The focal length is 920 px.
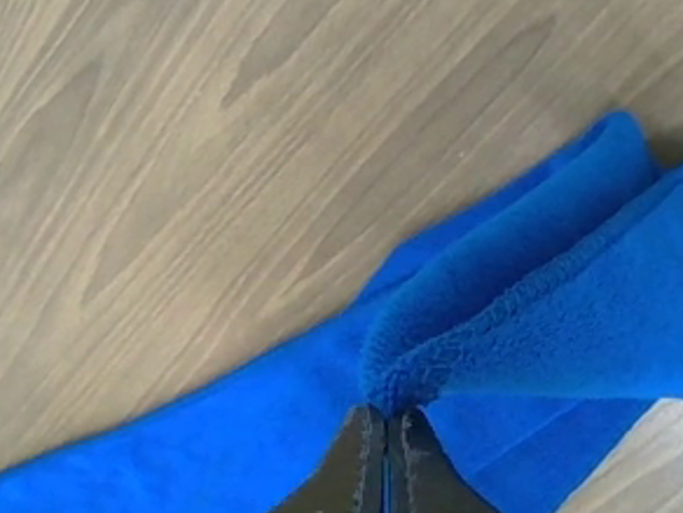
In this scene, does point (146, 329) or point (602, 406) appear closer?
point (602, 406)

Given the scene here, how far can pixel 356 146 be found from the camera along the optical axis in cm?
39.2

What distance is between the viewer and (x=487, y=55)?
36.3 centimetres

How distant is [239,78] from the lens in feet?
1.334

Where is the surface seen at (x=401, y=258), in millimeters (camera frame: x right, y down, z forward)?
(29, 0, 387)

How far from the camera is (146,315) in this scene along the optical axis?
46.2 centimetres

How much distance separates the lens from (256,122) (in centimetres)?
40.8

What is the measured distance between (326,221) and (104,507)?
0.216 meters

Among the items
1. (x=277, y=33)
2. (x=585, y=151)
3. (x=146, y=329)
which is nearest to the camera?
(x=585, y=151)

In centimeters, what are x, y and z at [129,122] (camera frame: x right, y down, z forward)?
(-9.8, -6.5, 43.9)

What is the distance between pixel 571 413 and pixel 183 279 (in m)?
0.197

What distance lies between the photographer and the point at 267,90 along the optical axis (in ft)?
1.319

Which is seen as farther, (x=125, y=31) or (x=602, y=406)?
(x=125, y=31)

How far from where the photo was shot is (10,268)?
19.52 inches

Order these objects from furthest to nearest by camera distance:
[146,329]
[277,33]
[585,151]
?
[146,329]
[277,33]
[585,151]

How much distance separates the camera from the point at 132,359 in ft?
1.551

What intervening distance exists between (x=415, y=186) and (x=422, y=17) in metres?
0.070

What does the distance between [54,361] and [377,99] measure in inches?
9.41

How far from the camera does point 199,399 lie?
1.487 ft

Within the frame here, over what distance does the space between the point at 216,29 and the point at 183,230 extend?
9.6cm

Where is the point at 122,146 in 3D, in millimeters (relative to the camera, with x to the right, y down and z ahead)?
(-102, -54, 444)

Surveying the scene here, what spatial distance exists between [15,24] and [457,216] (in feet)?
0.815

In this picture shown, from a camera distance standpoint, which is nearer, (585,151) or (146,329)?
(585,151)
